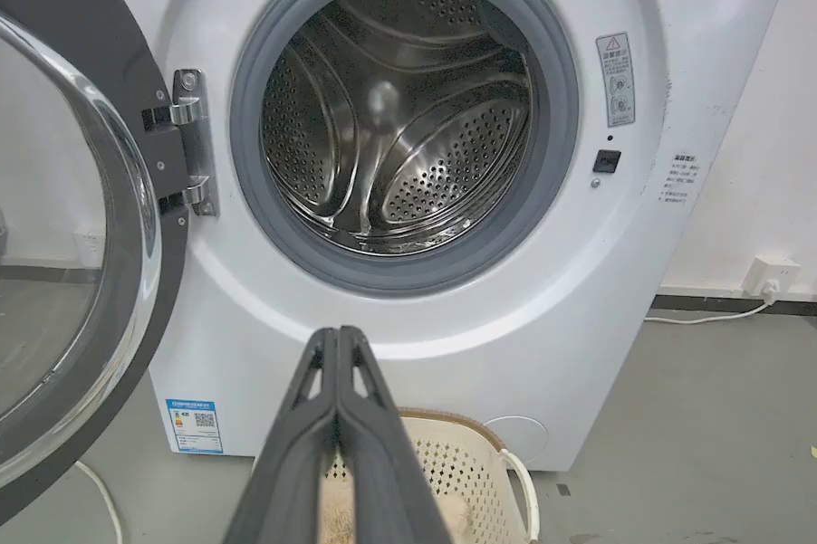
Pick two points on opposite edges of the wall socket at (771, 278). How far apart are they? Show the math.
Actual size: about 10.0 cm
Edges: (750, 268), (789, 287)
Size in pixels = sqrt((789 - 750)^2 + (287 - 268)^2) = 43 px
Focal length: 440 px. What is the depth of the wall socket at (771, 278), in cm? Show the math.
Depth = focal length * actual size / size in pixels = 440 * 10.0 / 43 = 102.3 cm
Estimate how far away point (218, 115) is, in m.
0.43
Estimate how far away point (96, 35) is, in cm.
30.3
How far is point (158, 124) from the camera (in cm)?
39.2
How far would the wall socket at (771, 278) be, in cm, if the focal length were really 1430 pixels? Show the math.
Depth = focal length * actual size / size in pixels = 1430 * 10.0 / 43 = 332.6 cm
